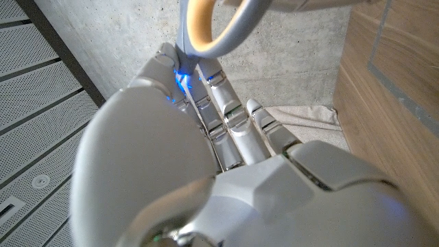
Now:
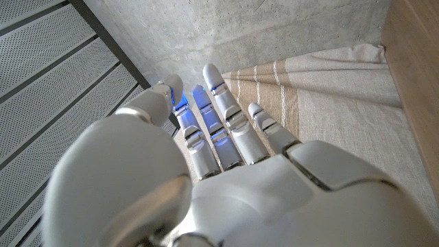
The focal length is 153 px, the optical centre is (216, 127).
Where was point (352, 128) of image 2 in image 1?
hidden
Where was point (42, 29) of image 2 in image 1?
out of view
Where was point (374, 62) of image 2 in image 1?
[329, 122]
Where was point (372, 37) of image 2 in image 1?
[326, 100]
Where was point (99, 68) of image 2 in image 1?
[53, 92]
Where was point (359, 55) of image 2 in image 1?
[317, 114]
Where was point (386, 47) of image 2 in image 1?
[338, 111]
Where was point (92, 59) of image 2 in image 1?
[46, 82]
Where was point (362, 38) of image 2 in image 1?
[318, 100]
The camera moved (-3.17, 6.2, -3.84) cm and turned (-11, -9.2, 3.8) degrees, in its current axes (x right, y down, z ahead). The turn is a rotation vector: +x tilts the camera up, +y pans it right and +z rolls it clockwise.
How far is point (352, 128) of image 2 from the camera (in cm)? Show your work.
Match in image 1: hidden, so can't triangulate
Estimated depth ≈ 45.6 cm
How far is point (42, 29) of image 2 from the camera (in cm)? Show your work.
Match in image 1: out of view, so can't triangulate
Estimated depth ≈ 89.1 cm
